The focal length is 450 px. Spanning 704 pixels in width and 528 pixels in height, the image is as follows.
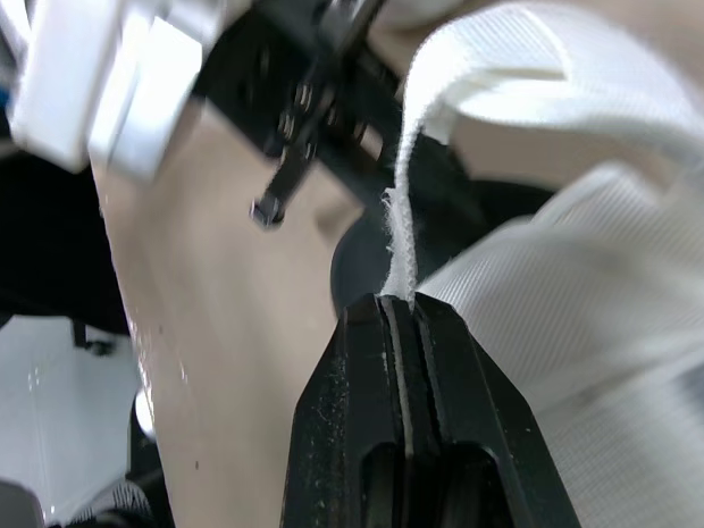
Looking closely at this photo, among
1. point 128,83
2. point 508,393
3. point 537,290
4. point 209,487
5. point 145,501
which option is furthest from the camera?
point 145,501

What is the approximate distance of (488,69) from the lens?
8.3 cm

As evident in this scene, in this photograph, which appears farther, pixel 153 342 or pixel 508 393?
pixel 153 342

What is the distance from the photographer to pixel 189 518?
0.195 meters

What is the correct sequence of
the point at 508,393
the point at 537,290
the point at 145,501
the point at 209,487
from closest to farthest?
the point at 508,393, the point at 537,290, the point at 209,487, the point at 145,501

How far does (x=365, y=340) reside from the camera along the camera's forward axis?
0.229 feet

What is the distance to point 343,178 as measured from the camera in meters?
0.140

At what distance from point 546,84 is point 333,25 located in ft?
0.215

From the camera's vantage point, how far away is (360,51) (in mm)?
133

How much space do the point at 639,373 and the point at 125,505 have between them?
375 millimetres

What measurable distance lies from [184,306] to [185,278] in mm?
15

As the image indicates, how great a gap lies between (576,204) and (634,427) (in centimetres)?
5.4

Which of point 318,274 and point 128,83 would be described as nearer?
point 128,83

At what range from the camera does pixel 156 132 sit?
0.090m

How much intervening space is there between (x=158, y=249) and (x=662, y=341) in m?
0.237

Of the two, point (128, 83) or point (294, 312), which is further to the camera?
point (294, 312)

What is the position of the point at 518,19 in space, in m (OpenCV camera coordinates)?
(0.031, -0.046, 0.083)

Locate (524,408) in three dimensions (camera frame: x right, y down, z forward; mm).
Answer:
(24, 21, 63)

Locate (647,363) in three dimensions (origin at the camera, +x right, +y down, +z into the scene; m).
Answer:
(0.063, 0.021, 0.094)

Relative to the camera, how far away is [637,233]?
0.107 metres

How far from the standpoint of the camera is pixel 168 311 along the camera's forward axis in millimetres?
234

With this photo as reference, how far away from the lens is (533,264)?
0.111 metres

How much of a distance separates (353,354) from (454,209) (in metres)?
0.077
